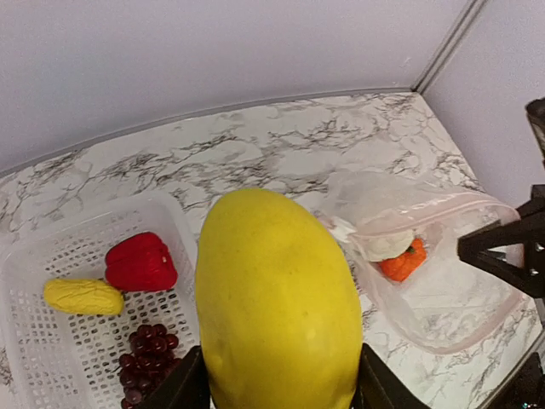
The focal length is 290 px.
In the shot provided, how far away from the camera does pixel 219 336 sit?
2.87 inches

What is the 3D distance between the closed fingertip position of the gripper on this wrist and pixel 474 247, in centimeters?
17.1

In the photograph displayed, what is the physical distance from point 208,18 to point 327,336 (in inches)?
17.70

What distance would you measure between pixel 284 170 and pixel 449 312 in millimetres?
387

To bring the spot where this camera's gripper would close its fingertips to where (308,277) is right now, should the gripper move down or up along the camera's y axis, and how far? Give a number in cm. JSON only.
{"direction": "up", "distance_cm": 3.6}

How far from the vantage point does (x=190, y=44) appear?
1.283 feet

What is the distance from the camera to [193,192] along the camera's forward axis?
1.437 ft

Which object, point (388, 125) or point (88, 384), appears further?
point (388, 125)

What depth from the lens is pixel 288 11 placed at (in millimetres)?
396

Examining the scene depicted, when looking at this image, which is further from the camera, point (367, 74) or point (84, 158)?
point (367, 74)

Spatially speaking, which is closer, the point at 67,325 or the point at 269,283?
the point at 269,283

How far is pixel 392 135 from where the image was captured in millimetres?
578

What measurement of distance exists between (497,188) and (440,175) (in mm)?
185

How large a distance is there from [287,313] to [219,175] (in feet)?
1.353

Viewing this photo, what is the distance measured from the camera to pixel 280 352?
2.57 inches

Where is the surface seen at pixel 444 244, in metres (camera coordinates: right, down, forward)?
(0.317, 0.065, 0.484)

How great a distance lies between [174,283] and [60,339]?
0.631 feet

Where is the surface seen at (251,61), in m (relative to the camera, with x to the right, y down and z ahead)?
(-0.047, -0.267, 0.471)

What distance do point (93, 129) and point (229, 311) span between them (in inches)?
20.84

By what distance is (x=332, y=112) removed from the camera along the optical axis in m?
0.571

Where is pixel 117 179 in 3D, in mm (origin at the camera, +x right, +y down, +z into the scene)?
(-266, -51, 423)

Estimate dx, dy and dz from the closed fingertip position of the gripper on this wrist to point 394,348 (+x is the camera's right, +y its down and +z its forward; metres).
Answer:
(0.180, 0.161, 0.292)

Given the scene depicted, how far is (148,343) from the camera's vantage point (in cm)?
28.2

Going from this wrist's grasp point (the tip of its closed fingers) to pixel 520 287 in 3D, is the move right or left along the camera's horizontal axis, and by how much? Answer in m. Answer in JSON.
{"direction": "right", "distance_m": 0.182}

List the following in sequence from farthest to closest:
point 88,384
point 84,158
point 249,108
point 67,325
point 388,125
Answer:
point 388,125
point 249,108
point 84,158
point 67,325
point 88,384

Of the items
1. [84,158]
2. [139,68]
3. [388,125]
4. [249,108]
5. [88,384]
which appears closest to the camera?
[88,384]

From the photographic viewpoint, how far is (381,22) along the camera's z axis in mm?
467
